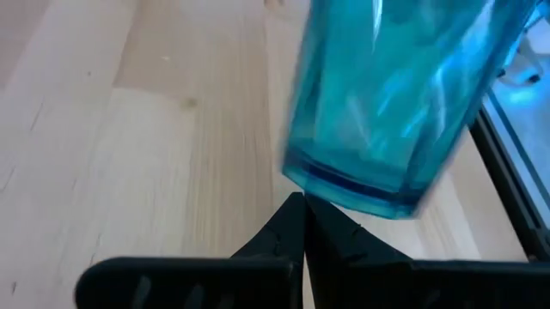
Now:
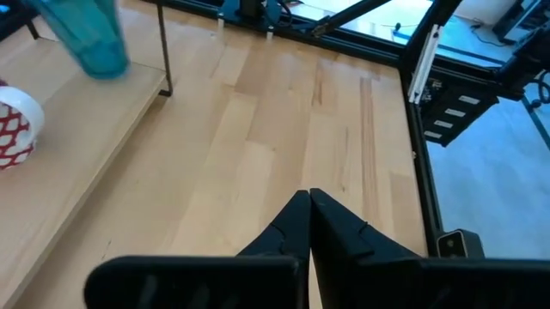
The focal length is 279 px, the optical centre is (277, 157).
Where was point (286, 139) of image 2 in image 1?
[224, 75]
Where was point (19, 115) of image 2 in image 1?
out of view
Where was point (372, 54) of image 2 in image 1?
out of view
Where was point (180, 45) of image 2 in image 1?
out of view
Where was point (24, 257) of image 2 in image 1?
out of view
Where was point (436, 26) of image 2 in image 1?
out of view
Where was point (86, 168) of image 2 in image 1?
out of view
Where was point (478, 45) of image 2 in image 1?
out of view
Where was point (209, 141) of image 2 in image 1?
out of view
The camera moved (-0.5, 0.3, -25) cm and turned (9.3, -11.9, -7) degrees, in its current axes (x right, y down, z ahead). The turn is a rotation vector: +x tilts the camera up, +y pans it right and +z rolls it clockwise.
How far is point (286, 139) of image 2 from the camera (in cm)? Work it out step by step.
Match in image 1: (224, 75)
Lens distortion: small
With the camera's turn undone = (224, 75) rotated by (-9.3, 11.9, 7) degrees = (290, 121)
Shift in y = 121 - 139 = -18 px
Pixels from centre = 121 - 157 = -36 px
Depth = (focal length * move down - pixels from centre * move ahead) / shift = (279 * 0.3 - (-36) * (-25)) / (-18) = (83.7 - 900) / (-18) = -816.3 / (-18) = 45.3 cm
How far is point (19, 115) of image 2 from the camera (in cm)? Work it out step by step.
Match in image 1: out of view, so can't triangulate
Estimated depth ≈ 26.7 cm
